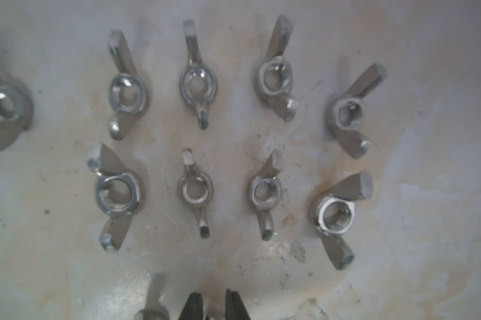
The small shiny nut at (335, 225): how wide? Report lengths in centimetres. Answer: That'd be about 2.0 cm.
